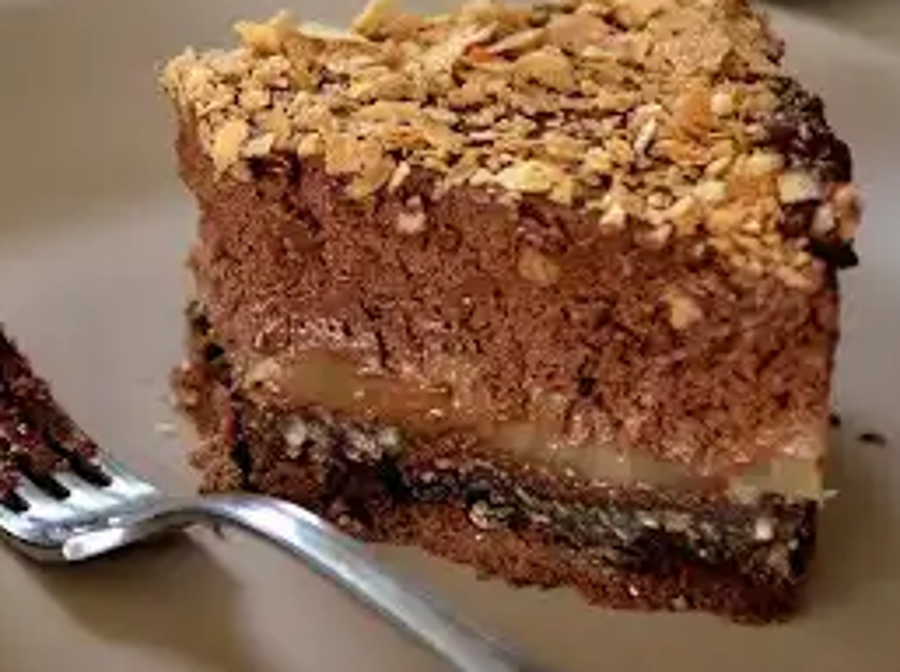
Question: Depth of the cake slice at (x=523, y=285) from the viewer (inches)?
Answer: 21.8 inches.

